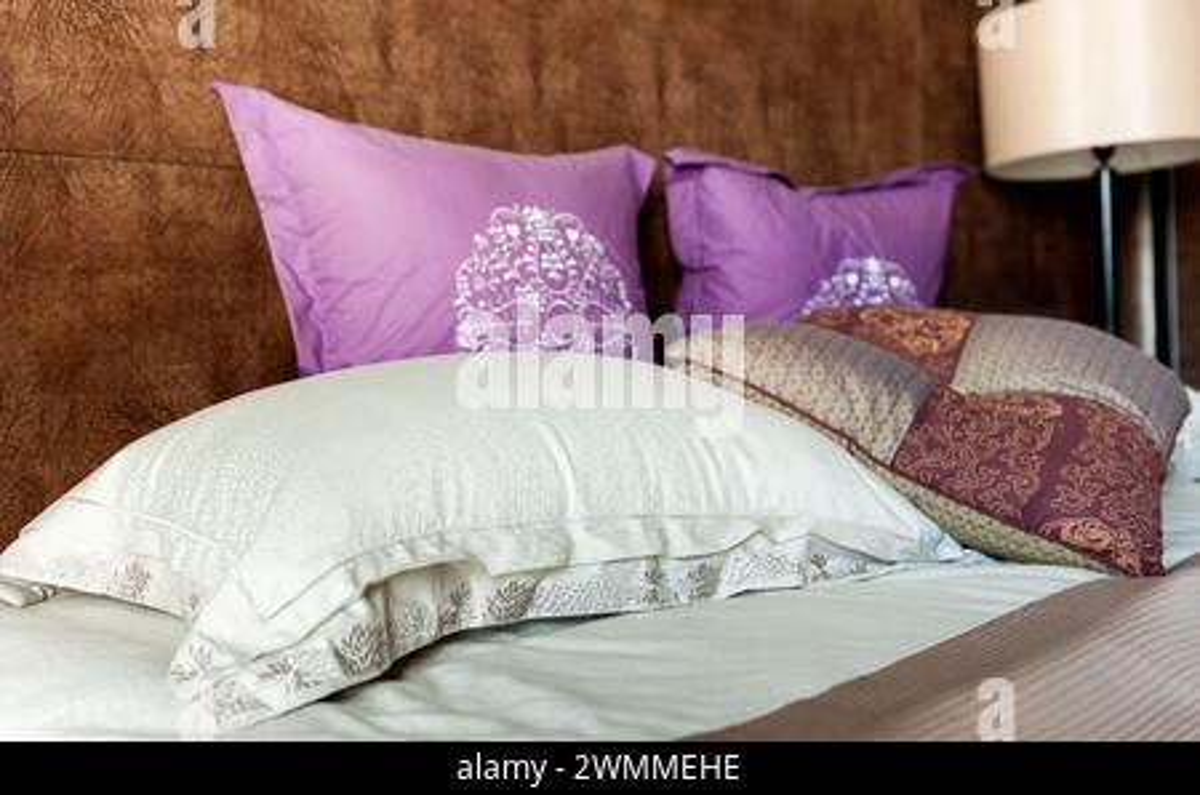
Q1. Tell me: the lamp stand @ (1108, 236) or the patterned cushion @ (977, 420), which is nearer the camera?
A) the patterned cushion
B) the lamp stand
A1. A) the patterned cushion

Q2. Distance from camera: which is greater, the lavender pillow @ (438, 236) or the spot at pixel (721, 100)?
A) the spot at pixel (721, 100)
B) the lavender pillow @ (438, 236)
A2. A) the spot at pixel (721, 100)

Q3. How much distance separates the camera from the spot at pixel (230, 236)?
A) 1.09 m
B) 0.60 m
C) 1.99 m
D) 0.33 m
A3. C) 1.99 m

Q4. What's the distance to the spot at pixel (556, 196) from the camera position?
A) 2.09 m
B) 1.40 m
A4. A) 2.09 m

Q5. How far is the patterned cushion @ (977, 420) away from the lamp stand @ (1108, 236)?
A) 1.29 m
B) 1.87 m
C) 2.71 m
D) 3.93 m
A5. A) 1.29 m

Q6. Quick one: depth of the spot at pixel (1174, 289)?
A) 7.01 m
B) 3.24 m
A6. B) 3.24 m

